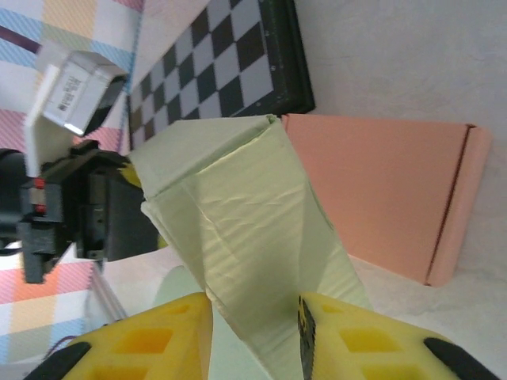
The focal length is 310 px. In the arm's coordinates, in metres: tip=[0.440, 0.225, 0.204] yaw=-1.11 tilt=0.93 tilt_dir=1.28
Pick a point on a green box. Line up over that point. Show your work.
Green box: pixel (245, 214)
Spot straight below the gripper: (254, 308)
Offset right in the picture ~ 0.006 m (measured in the arm's xy plane; from this camera angle, the point appears left of the landing spot)
Offset up in the picture ~ 0.027 m
Picture right, in the arm's axes = (cos(yaw), sin(yaw)) = (cos(-1.11), sin(-1.11)) = (0.445, -0.896)
Picture up, in the arm's axes = (-sin(yaw), cos(yaw)) = (0.896, 0.445)
Move = offset right * picture right + offset up * picture up = 0.006 * (0.445, -0.896) + 0.027 * (0.896, 0.445) = (0.027, 0.007) m
New position = tip + move = (0.440, 0.225) + (0.027, 0.007) = (0.467, 0.232) m
Length of the move = sqrt(0.027**2 + 0.007**2) = 0.028 m
Lined up to begin with (within 0.02 m)? 0.028 >= 0.02, so no
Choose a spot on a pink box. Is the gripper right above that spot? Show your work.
Pink box: pixel (372, 191)
Spot straight below the gripper: (254, 308)
Offset right in the picture ~ -0.026 m (measured in the arm's xy plane; from this camera angle, the point appears right of the landing spot)
Offset up in the picture ~ 0.050 m
Picture right, in the arm's axes = (cos(yaw), sin(yaw)) = (cos(-1.11), sin(-1.11)) = (0.445, -0.896)
Picture up, in the arm's axes = (-sin(yaw), cos(yaw)) = (0.896, 0.445)
Move = offset right * picture right + offset up * picture up = -0.026 * (0.445, -0.896) + 0.050 * (0.896, 0.445) = (0.033, 0.046) m
New position = tip + move = (0.440, 0.225) + (0.033, 0.046) = (0.473, 0.271) m
Length of the move = sqrt(0.033**2 + 0.046**2) = 0.057 m
Lined up (within 0.02 m)? 0.057 >= 0.02, so no
